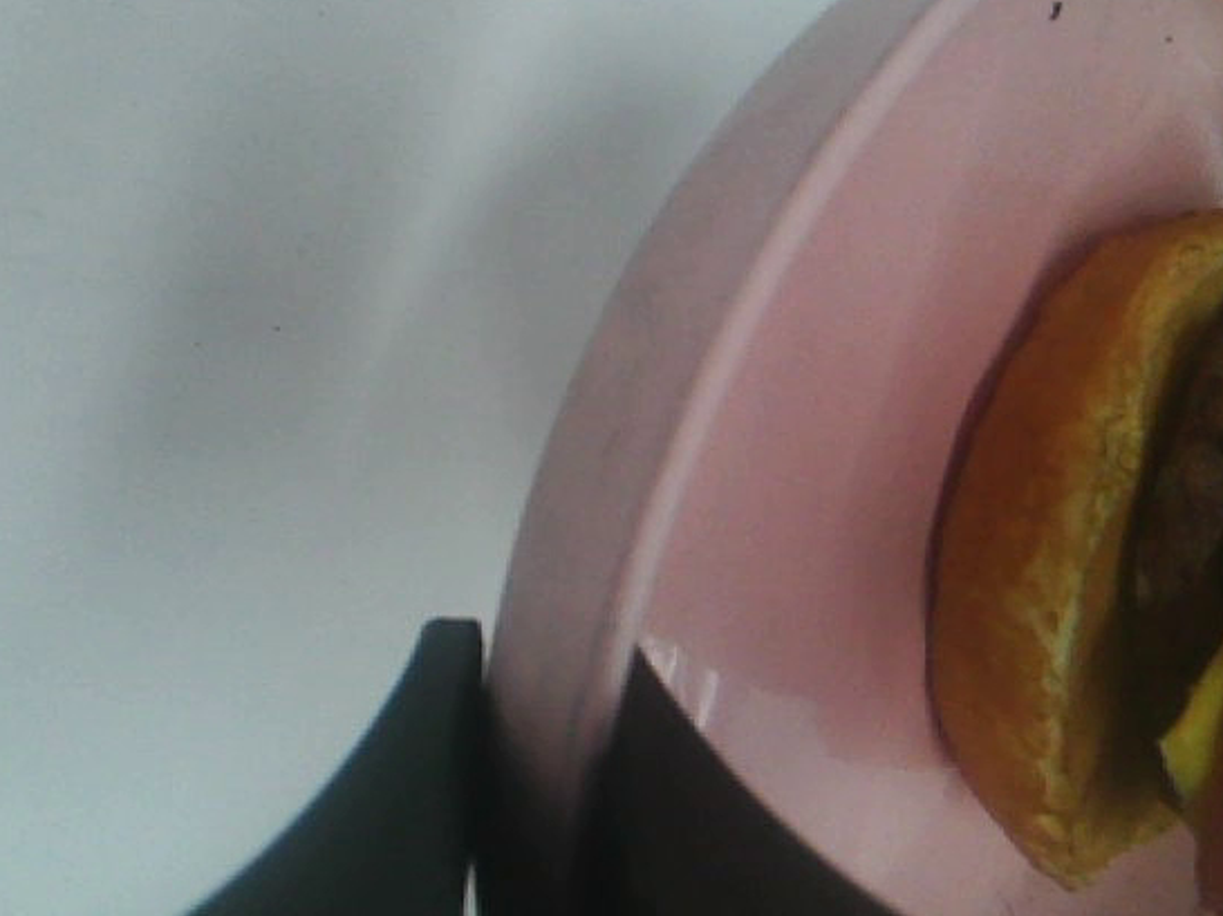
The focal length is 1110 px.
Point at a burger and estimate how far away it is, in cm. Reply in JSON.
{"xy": [1078, 657], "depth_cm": 14.9}
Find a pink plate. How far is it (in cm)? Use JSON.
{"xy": [1013, 97], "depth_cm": 14.7}
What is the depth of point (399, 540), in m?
0.231
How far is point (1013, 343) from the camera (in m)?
0.164
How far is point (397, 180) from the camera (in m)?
0.222
